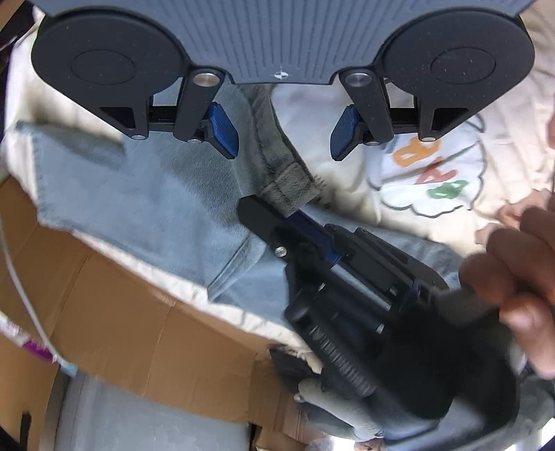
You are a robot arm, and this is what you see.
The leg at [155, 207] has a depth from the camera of 282 mm.
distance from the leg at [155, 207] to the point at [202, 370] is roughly 428 mm
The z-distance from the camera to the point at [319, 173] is 242 mm.
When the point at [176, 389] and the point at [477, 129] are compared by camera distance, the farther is the point at [176, 389].
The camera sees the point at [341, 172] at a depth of 238 mm.
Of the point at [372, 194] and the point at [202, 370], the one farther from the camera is the point at [202, 370].
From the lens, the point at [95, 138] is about 225 mm away.
